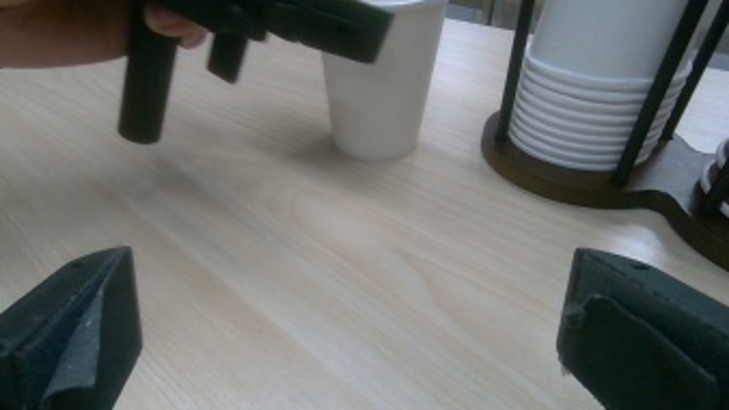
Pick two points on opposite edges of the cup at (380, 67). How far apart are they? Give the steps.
Physical size ≈ 5.8 cm
Opposite edges: (324, 67), (432, 67)
Size in the image = 432 - 324 = 108 px
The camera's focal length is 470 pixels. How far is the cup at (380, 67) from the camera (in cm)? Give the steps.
Depth = focal length · physical size / size in the image = 470 · 5.8 / 108 = 25.2 cm
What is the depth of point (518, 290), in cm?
19.6
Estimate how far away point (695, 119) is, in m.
0.31
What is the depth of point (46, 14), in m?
0.21
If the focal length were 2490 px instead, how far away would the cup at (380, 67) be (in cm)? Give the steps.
Depth = focal length · physical size / size in the image = 2490 · 5.8 / 108 = 133.7 cm
